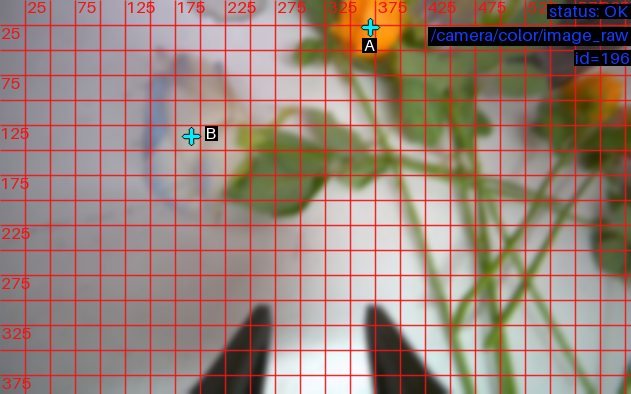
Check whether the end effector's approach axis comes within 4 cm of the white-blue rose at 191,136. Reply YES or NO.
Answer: NO
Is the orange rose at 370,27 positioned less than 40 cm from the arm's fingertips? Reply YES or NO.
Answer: YES
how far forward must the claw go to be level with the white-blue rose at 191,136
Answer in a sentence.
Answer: The remaining forward travel before the fingers are even with the white-blue rose at 191,136 is 3.3 cm.
